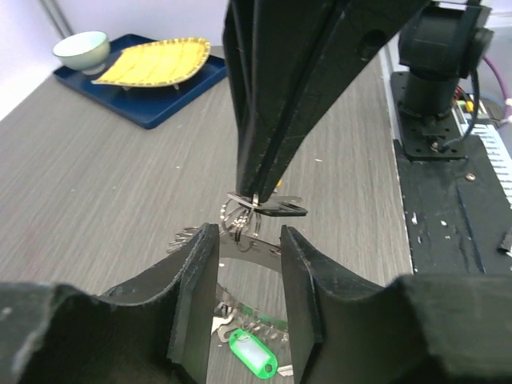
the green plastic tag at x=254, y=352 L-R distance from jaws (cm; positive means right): +0.1
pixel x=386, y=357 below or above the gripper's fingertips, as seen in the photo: below
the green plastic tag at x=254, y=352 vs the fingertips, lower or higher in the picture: lower
